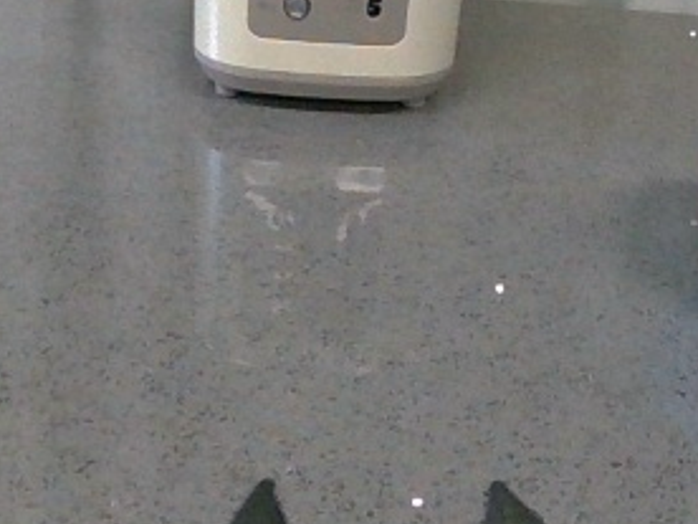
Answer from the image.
Depth comparison of the spot at pixel 426,239 and the spot at pixel 170,345: the farther is the spot at pixel 426,239.
Between the spot at pixel 641,244 and the spot at pixel 638,408, the lens is nearest to the spot at pixel 638,408.
From where the picture was taken, the spot at pixel 102,406 is about 13.8 inches away.
Seen from the camera, the spot at pixel 104,110 lies at a depth of 23.1 inches.
The segment joining the spot at pixel 641,244 and the spot at pixel 514,127 has a length of 5.8 inches.
The range from the camera to the spot at pixel 514,127 is 23.9 inches.
